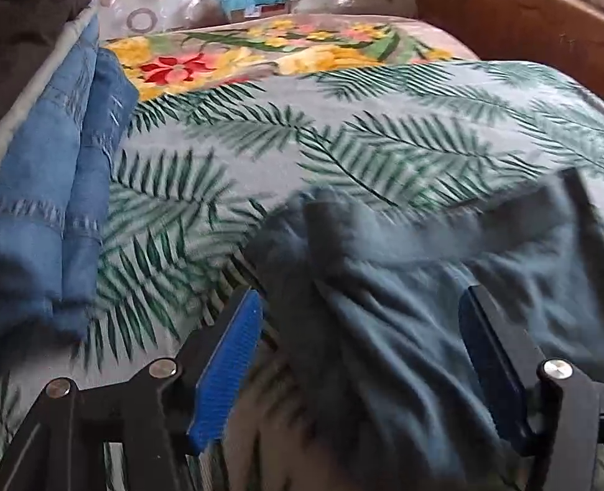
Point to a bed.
(255, 130)
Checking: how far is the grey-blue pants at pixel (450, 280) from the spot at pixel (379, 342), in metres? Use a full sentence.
Measured point to point, the grey-blue pants at pixel (450, 280) and the spot at pixel (379, 342) are 0.049 meters apart.
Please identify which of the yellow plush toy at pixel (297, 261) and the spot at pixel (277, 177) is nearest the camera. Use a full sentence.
I don't see any yellow plush toy in this image.
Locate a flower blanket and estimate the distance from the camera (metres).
(269, 48), 0.986 meters
